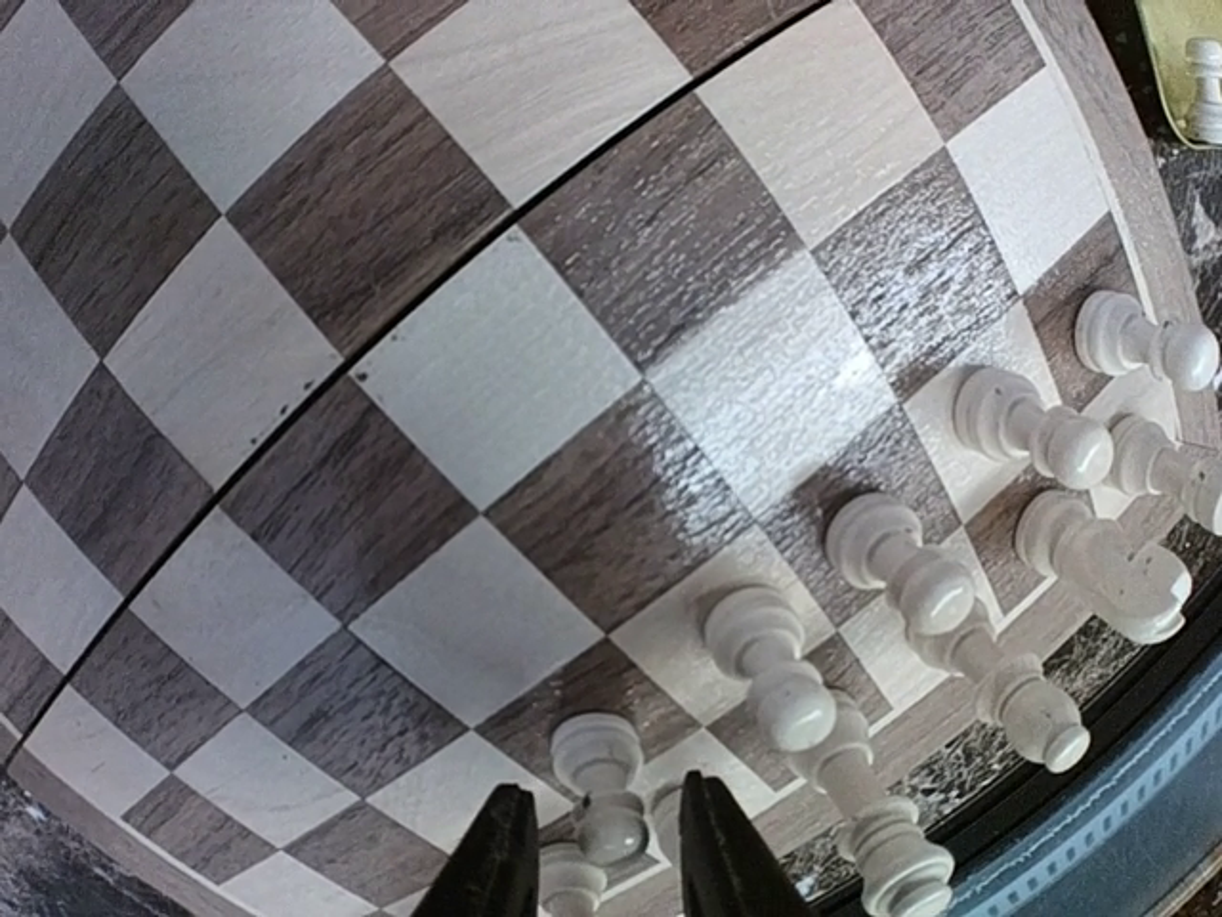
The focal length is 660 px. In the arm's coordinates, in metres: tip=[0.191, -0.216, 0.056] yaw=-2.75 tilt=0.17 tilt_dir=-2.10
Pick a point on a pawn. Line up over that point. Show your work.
Pawn: pixel (1117, 342)
Going straight down, the gripper lands at: (610, 808)
Offset right in the picture: about 0.094 m
Offset up in the picture: about 0.070 m
Picture right, in the arm's axes = (cos(yaw), sin(yaw)) = (cos(-2.75), sin(-2.75)) = (-0.924, -0.382)
Picture up, in the arm's axes = (-sin(yaw), cos(yaw)) = (0.382, -0.924)
Move = offset right * picture right + offset up * picture up = 0.094 * (-0.924, -0.382) + 0.070 * (0.382, -0.924) = (-0.060, -0.101) m
Goal = tip + move = (0.191, -0.216) + (-0.060, -0.101) = (0.131, -0.317) m
Distance to move = sqrt((-0.060)^2 + (-0.101)^2) = 0.117 m
Lined up already (within 0.02 m)? 0.117 >= 0.02, so no
